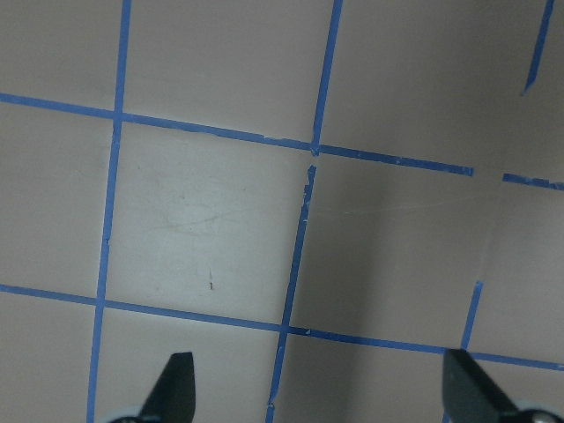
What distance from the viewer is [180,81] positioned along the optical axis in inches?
18.99

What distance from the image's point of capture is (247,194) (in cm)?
50.6

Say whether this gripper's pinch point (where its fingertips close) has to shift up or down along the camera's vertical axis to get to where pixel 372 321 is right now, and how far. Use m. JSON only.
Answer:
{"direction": "down", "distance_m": 0.086}

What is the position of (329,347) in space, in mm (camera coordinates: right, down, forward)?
(57, 181, 541)

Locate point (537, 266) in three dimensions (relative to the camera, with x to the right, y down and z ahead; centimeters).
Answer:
(32.4, 7.2, 52.5)

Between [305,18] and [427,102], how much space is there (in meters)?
0.18

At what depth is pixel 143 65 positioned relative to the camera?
0.48m

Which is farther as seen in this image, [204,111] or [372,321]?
[372,321]

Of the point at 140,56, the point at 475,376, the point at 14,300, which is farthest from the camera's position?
the point at 14,300

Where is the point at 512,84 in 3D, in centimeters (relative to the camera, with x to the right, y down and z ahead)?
(27.1, -15.2, 48.7)

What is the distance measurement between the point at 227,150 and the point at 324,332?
0.27 m

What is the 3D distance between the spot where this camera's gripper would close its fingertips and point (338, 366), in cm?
41.7

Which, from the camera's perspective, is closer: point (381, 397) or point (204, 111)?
point (204, 111)

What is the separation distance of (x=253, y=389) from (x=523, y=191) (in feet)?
1.42

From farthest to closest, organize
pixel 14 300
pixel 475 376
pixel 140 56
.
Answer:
pixel 14 300 → pixel 140 56 → pixel 475 376

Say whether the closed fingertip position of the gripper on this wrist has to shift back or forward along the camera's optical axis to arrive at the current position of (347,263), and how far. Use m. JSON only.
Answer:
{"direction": "forward", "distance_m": 0.361}

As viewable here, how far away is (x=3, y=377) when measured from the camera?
54.3 centimetres

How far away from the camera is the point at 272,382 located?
548 millimetres

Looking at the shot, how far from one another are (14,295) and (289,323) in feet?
1.17

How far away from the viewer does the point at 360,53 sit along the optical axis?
0.48 m

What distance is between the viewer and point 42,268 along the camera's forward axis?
0.52m

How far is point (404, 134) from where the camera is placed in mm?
495

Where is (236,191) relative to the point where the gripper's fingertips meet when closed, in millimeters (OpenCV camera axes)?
(-73, -82, 345)

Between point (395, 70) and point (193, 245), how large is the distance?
0.33 m

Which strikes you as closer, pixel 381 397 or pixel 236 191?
pixel 236 191

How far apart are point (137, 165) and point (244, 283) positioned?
0.20 metres

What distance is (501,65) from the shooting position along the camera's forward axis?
1.584 ft
